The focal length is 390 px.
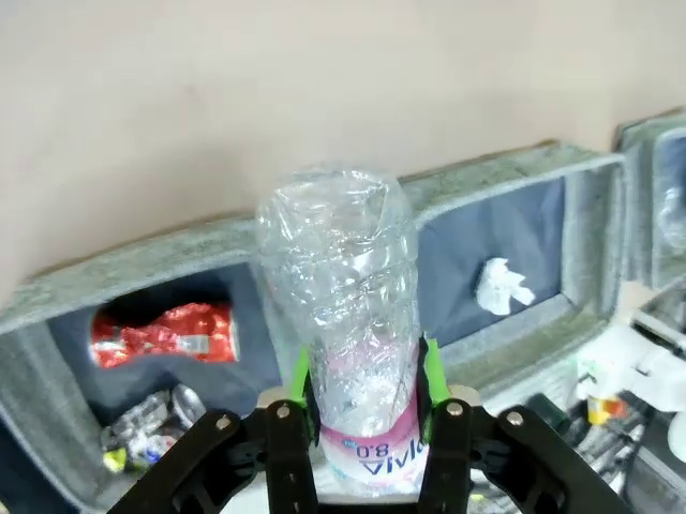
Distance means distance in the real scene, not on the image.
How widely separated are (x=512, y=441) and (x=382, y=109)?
28.6 centimetres

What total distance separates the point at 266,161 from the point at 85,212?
0.159m

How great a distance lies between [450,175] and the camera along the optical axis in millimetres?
329

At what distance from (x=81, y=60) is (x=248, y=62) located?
0.139 m

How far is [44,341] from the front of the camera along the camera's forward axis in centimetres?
27.5

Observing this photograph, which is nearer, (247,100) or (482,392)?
(247,100)

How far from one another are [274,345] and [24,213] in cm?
26.1

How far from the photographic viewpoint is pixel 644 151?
36.1 cm

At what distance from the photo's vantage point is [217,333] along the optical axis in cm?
28.5

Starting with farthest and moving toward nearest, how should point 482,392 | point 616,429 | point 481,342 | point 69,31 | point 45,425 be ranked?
point 616,429, point 481,342, point 482,392, point 45,425, point 69,31

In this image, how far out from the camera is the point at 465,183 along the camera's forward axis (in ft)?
0.974

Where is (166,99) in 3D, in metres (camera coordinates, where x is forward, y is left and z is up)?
(0.260, 0.139, 0.126)

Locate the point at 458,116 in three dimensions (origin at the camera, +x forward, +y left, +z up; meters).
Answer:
(0.336, -0.104, 0.136)

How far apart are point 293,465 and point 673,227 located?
72.4cm

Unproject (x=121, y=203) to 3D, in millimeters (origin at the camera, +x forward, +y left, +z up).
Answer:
(275, 182, 47)

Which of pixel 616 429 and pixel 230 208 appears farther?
pixel 616 429

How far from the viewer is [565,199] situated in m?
0.401

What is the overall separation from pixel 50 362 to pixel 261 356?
21.0cm

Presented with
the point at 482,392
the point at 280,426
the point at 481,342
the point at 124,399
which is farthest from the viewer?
the point at 481,342

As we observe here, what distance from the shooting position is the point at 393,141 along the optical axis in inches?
12.86

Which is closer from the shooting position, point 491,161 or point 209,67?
point 209,67

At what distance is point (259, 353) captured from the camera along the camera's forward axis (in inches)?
13.75

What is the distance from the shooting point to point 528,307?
17.23 inches
